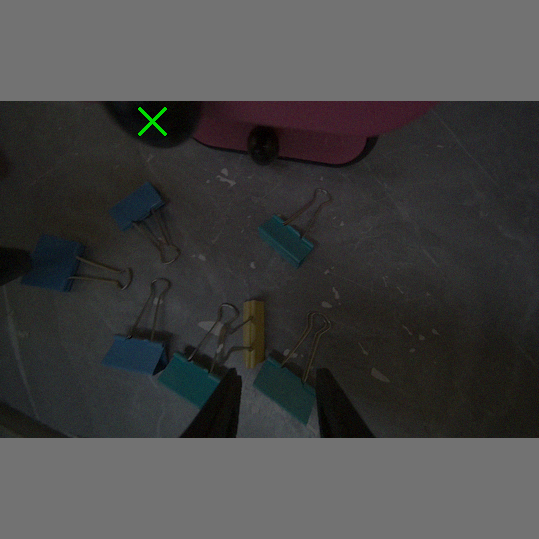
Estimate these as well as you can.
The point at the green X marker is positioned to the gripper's left.
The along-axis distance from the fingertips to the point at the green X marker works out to 0.008 meters.
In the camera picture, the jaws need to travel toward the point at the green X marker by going up.
